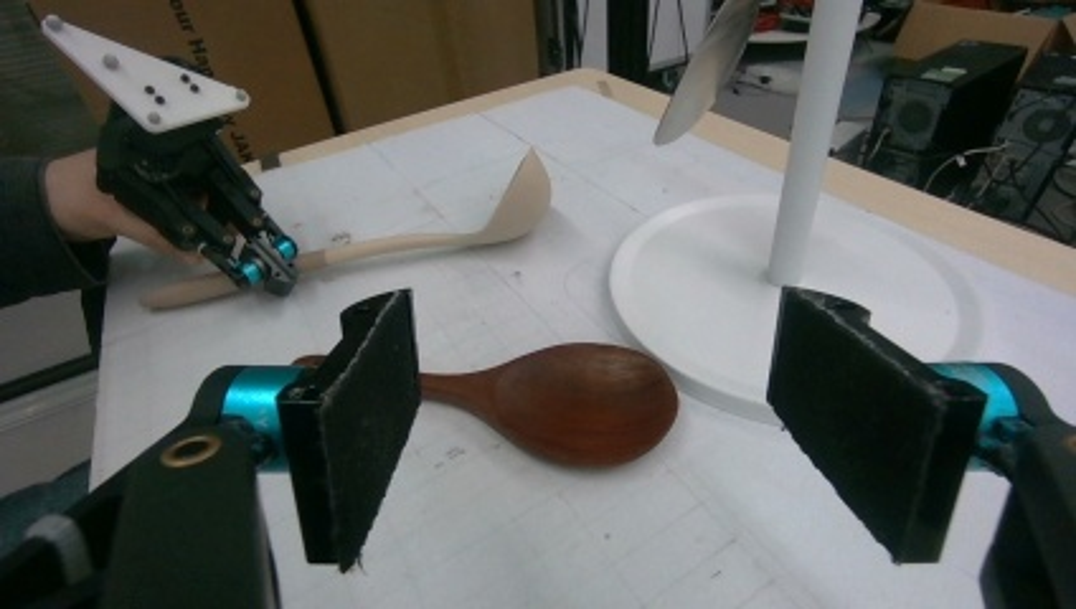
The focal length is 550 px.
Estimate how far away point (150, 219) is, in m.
0.340
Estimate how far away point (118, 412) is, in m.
0.312
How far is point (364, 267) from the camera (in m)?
0.403
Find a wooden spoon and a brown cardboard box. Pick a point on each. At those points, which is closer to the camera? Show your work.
Wooden spoon: pixel (579, 399), depth: about 27.6 cm
Brown cardboard box: pixel (417, 54), depth: about 181.1 cm
Comparison: 27.6 < 181.1
Closer to the camera: wooden spoon
